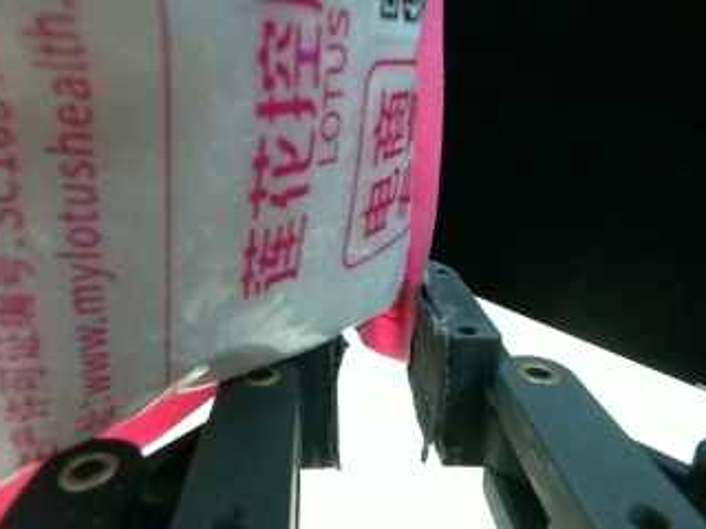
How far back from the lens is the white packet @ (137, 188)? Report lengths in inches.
2.0 inches
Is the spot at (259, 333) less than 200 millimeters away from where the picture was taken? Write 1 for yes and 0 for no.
1
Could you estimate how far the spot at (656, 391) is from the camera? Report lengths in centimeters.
25.6 centimeters
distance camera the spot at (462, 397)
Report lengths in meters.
0.078 meters
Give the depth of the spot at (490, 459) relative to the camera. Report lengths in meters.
0.077 meters
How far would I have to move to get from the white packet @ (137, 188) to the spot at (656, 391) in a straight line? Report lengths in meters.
0.285 meters
